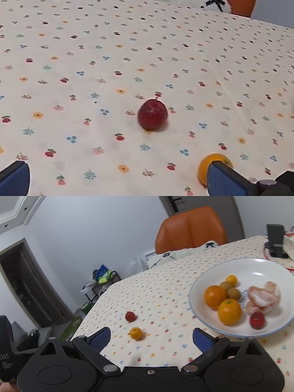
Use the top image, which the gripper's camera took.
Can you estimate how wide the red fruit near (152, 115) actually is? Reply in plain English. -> To grasp the red fruit near (152, 115), the gripper must open about 1.0 inches.
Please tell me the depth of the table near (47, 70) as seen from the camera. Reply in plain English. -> Measured from the camera, the table near (47, 70) is 11.5 inches away.
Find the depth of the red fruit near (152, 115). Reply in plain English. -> In camera coordinates, the red fruit near (152, 115) has a depth of 9.8 inches.
